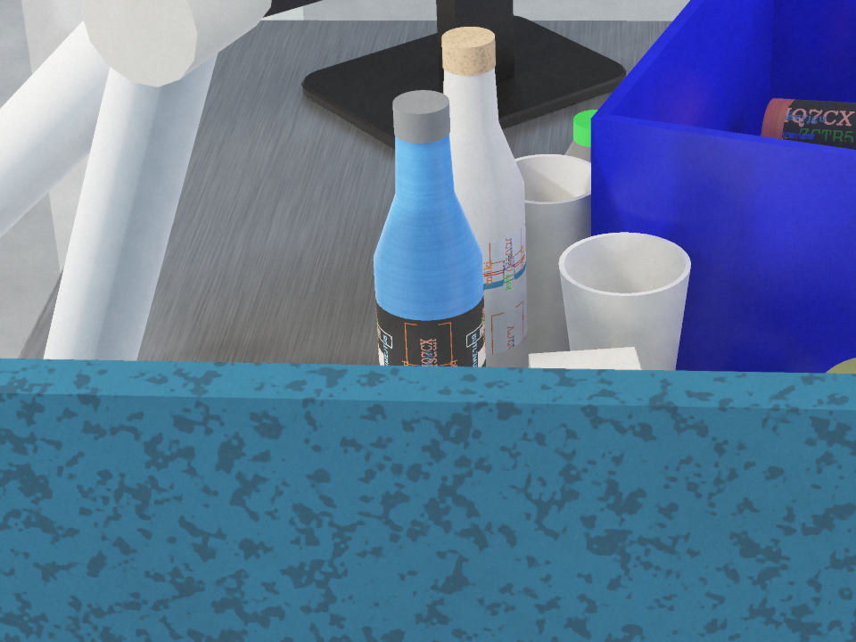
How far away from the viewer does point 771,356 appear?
128.7 centimetres

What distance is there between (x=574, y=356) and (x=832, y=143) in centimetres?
37.0

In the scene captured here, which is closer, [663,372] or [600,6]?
[663,372]

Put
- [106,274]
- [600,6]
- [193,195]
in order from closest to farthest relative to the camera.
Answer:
1. [106,274]
2. [193,195]
3. [600,6]

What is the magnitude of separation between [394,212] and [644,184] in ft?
0.581

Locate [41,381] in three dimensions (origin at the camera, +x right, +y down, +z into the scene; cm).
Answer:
(-11.7, 1.8, 65.8)

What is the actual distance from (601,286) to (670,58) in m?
0.171

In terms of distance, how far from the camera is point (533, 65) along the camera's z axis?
5.654ft

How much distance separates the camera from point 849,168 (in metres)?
1.207

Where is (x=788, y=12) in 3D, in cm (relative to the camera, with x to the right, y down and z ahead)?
(26.4, -22.6, 158.1)

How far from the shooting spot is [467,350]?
46.94 inches

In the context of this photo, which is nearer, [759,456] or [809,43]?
[759,456]

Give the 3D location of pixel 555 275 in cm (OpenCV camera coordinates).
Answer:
(7.8, -2.8, 131.8)

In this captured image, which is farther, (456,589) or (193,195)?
(193,195)

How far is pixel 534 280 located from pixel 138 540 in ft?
2.202

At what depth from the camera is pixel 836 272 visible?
1242 millimetres

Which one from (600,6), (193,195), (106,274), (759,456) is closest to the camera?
(759,456)

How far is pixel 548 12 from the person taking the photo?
12.094 feet

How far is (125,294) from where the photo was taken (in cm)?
95.9

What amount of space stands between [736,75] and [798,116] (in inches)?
2.16

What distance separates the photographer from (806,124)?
149.2 centimetres

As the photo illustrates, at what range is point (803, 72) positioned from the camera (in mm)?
1600

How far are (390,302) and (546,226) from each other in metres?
0.157
